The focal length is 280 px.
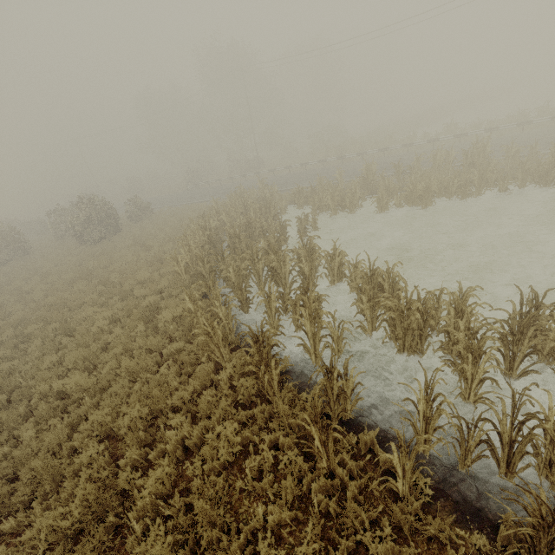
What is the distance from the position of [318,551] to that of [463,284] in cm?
818

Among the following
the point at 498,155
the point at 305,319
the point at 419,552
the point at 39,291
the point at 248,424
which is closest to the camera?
the point at 419,552

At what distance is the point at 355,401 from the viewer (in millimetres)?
5199

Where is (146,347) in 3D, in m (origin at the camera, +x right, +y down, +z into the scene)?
(-3.92, 2.08, 8.27)

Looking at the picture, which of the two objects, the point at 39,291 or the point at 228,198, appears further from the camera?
the point at 228,198

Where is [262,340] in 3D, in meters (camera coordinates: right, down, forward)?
(-0.31, 1.29, 5.69)

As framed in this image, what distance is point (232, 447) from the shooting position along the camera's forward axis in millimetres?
5199

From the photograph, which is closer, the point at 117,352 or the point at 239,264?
the point at 117,352

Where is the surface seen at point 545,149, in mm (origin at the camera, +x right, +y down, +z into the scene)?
(15520, -7397, 16047)

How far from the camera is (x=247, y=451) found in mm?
5215

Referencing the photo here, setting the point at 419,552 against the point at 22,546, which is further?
the point at 22,546

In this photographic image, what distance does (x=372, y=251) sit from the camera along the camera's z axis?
12.2 m

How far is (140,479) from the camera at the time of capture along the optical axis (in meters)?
5.02

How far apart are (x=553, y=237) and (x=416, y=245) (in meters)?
4.41

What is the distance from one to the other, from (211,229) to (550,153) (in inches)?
654

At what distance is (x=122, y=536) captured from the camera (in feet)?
14.7

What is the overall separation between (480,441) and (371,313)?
3.31m

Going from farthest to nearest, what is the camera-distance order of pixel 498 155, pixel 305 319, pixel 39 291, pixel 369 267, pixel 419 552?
pixel 498 155
pixel 39 291
pixel 369 267
pixel 305 319
pixel 419 552

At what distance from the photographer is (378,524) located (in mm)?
3883

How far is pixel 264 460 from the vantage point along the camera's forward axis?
4934mm
